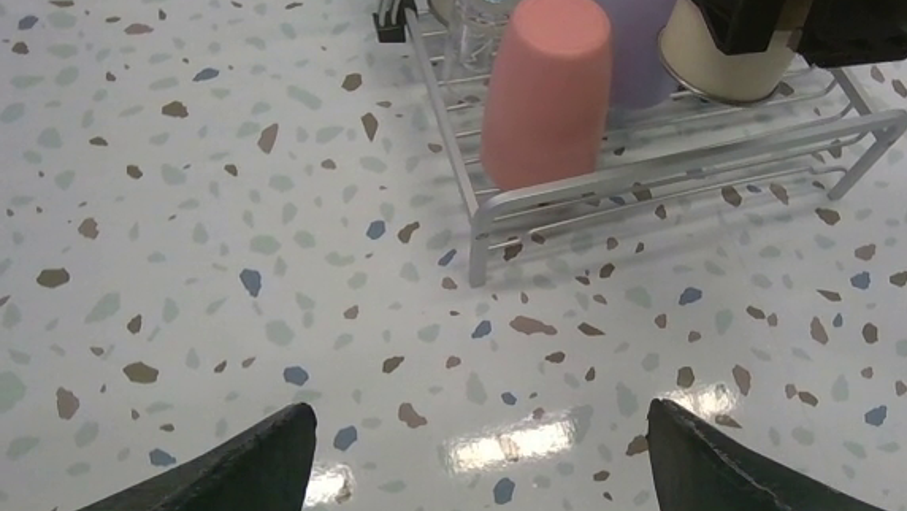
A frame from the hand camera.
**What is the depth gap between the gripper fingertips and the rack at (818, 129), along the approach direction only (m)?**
0.255 m

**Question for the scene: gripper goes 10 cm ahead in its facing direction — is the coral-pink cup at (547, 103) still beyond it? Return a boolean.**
true

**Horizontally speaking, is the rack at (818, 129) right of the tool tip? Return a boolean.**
true

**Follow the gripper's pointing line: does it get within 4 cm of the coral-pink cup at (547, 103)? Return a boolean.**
false

